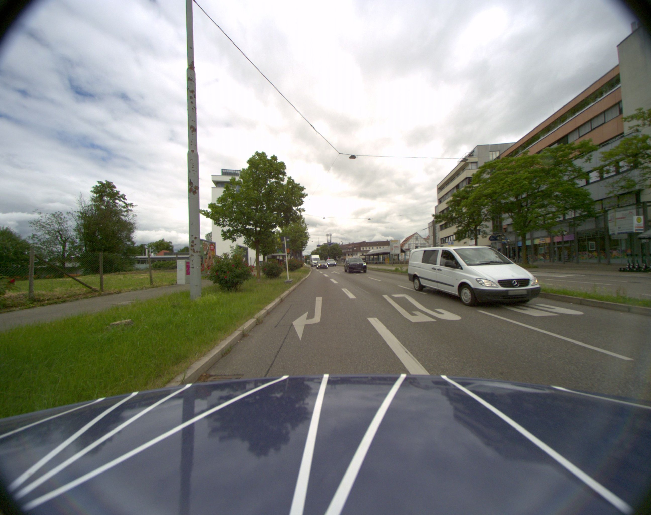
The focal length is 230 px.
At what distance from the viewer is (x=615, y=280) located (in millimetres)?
14661

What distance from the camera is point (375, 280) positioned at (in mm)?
16606

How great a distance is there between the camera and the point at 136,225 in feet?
140

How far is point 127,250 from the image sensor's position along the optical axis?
1518 inches

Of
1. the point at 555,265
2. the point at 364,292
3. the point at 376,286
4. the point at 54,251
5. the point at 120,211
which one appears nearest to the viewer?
the point at 364,292

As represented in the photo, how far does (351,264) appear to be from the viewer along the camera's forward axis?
80.4 ft

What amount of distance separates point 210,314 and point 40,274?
126ft

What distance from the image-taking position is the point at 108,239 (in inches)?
1292

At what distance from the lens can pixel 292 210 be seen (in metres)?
16.3

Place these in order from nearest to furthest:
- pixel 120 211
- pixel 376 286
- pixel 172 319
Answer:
pixel 172 319, pixel 376 286, pixel 120 211

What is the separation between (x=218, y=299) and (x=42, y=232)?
38.5 metres

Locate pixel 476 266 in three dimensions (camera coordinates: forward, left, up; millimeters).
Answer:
(7911, -5170, -215)

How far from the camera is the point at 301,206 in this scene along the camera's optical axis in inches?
571

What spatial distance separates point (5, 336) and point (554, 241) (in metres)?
45.2

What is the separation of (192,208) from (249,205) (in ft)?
16.0

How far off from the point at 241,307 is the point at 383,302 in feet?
16.6

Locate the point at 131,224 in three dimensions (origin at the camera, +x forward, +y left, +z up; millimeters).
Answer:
(39216, 33550, 6057)

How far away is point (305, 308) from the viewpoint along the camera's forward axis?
26.0 feet

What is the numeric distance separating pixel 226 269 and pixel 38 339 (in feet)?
17.4

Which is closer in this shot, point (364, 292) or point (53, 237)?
point (364, 292)

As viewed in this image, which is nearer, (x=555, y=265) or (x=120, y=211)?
(x=555, y=265)

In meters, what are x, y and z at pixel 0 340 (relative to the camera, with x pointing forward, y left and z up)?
(4.32, 6.17, -1.51)

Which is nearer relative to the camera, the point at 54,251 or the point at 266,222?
the point at 266,222
